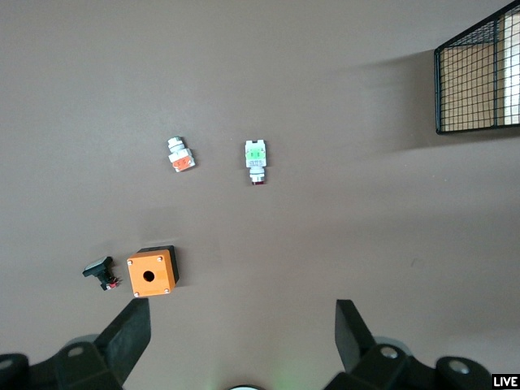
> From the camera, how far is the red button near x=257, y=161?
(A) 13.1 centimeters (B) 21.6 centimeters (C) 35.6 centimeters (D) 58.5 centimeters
D
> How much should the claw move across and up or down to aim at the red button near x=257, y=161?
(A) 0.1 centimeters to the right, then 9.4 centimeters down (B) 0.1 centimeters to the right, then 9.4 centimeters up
B
